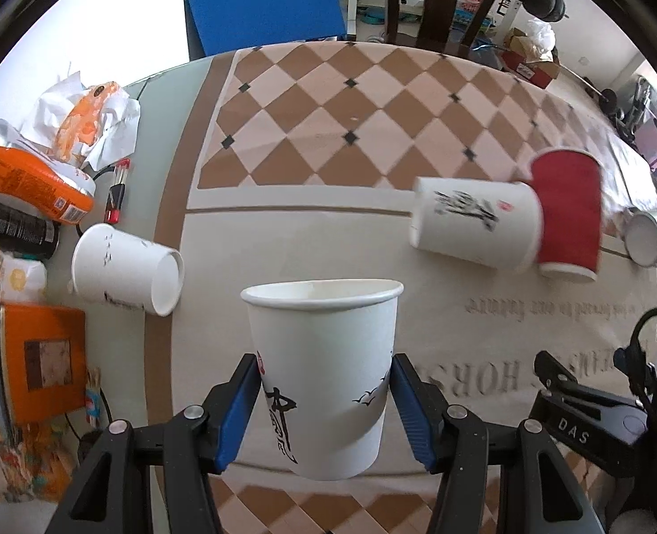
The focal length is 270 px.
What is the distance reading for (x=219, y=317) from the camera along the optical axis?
21.3 cm

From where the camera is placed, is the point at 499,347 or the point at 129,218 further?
the point at 129,218

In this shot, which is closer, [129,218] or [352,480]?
[352,480]

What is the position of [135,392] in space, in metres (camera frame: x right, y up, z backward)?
(-0.194, -0.122, -0.201)

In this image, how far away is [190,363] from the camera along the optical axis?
8.11 inches

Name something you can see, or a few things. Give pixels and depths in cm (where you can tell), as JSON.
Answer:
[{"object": "red ribbed cup", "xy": [566, 221]}, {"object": "orange box", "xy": [41, 364]}, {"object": "red lighter", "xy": [118, 190], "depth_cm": 23.7}, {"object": "white paper cup", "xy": [322, 377], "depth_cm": 8.6}]

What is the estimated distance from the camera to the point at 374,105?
248mm

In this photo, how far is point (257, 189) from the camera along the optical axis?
0.233 metres

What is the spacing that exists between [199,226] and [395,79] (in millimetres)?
269

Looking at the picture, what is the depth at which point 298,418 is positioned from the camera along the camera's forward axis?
0.091 meters

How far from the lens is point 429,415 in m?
0.067

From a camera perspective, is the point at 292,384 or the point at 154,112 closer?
the point at 292,384

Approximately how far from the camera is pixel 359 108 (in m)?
0.248

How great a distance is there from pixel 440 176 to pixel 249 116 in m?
0.202

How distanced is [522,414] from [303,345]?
0.825 ft

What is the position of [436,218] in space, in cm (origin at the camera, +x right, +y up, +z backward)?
(7.2, 3.3, -17.1)

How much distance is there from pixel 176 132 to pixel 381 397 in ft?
1.063

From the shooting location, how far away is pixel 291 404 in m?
0.090
